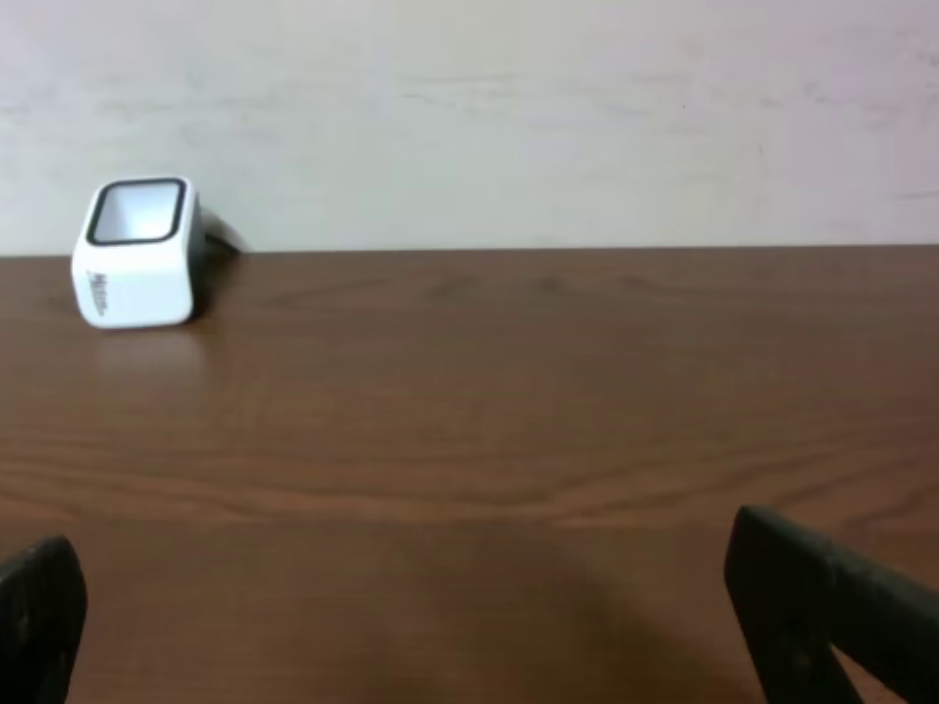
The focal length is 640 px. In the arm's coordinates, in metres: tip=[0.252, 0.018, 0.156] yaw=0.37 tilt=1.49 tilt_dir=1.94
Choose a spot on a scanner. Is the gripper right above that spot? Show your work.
Scanner: pixel (135, 251)
Going straight down, the gripper lands: below the picture
Gap right in the picture ≈ -0.186 m
Gap up in the picture ≈ 0.365 m
Picture right, in the arm's axes = (cos(yaw), sin(yaw)) = (cos(0.37), sin(0.37)) = (0.932, 0.362)
Picture up, in the arm's axes = (-sin(yaw), cos(yaw)) = (-0.362, 0.932)
Move = gap right × picture right + gap up × picture up = -0.186 × (0.932, 0.362) + 0.365 × (-0.362, 0.932) = (-0.305, 0.273) m
Target = tip + move = (0.252, 0.018) + (-0.305, 0.273) = (-0.053, 0.291) m
Distance to move = √((-0.305)² + 0.273²) = 0.409 m
Lined up (within 0.02 m)? 0.409 ≥ 0.02, so no
